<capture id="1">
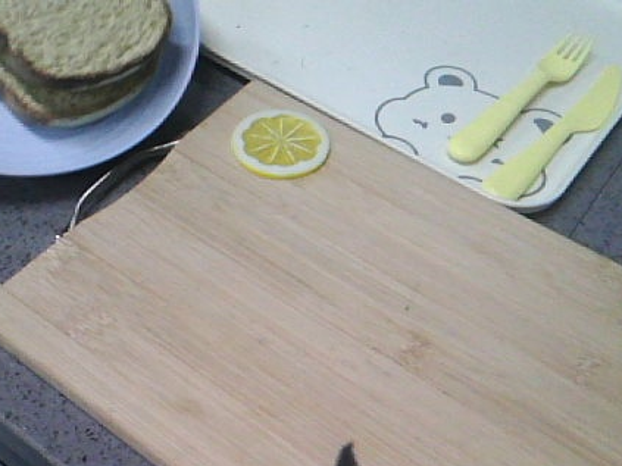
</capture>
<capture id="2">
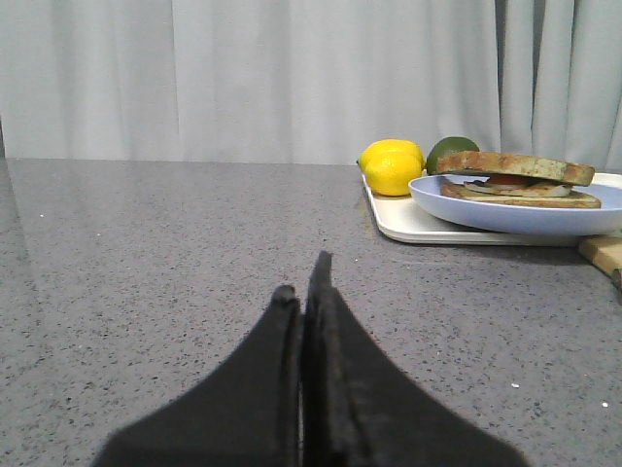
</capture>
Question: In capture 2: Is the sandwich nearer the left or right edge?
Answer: right

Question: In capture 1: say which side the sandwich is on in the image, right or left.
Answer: left

